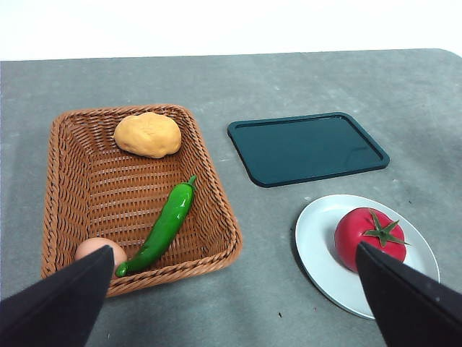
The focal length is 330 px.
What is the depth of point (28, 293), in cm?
8.7
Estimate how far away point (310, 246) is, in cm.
43.7
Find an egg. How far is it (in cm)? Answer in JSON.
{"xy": [91, 244], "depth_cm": 34.7}
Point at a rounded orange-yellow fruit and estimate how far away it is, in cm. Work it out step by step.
Location: (149, 134)
Edges: (116, 128), (180, 140)
Size in pixels = √((180 − 116)² + (140 − 128)²) = 65 px
Physical size ≈ 9.2 cm
Depth = focal length × physical size ÷ size in pixels = 330 × 9.2 ÷ 65 = 46.7 cm
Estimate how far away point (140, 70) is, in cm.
71.1
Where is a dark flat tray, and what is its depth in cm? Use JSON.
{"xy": [307, 149], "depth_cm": 58.8}
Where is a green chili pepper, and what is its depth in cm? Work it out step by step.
Location: (164, 225)
Edges: (153, 224), (174, 239)
Size in pixels = √((174 − 153)² + (239 − 224)²) = 26 px
Physical size ≈ 3.0 cm
Depth = focal length × physical size ÷ size in pixels = 330 × 3.0 ÷ 26 = 38.1 cm
